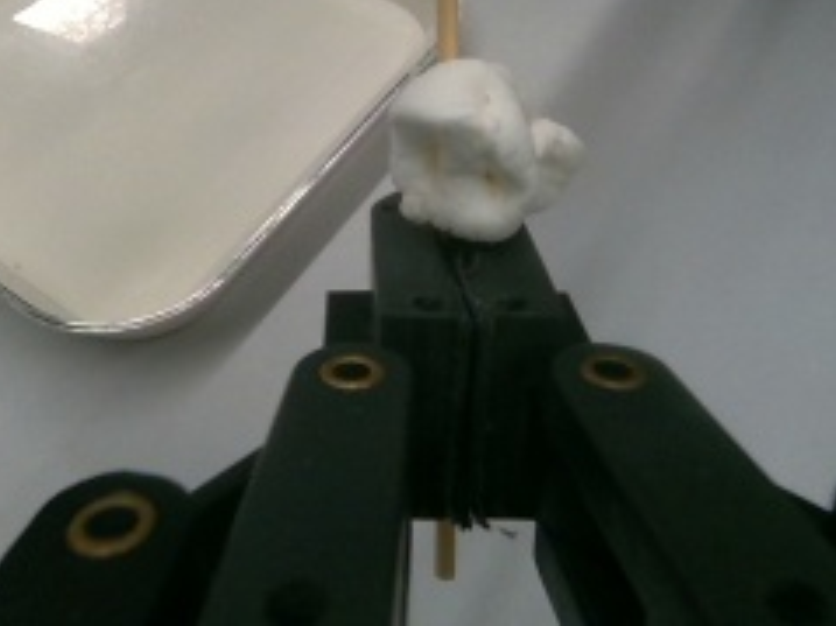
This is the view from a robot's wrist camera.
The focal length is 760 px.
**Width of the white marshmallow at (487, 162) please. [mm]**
Around 22 mm

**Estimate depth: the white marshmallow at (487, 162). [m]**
Around 0.092 m

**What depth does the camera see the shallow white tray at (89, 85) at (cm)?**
Around 21.5 cm

